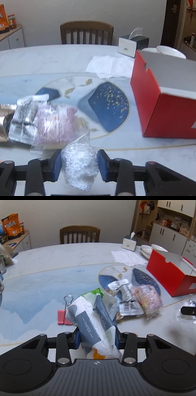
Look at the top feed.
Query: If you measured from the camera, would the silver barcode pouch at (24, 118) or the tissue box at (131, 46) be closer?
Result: the silver barcode pouch
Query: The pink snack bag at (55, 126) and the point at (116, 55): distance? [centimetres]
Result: roughly 48.9 cm
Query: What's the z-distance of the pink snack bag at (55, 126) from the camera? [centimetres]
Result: roughly 22.6 cm
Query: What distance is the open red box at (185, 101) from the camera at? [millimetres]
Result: roughly 232 mm
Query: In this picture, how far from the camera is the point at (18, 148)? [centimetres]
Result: roughly 25.3 cm
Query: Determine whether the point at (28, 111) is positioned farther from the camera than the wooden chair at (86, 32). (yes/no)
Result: no
